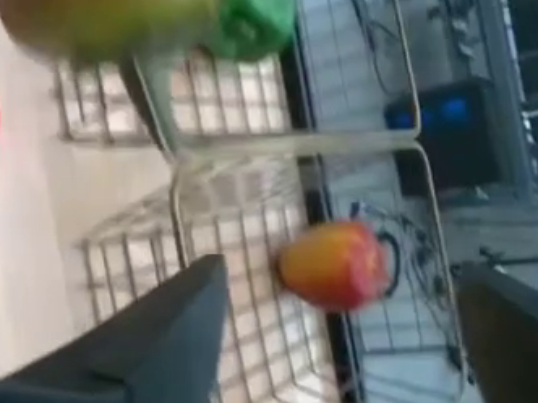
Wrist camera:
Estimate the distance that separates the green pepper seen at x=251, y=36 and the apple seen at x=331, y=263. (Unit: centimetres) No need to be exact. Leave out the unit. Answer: 19
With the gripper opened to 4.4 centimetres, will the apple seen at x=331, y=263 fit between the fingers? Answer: no
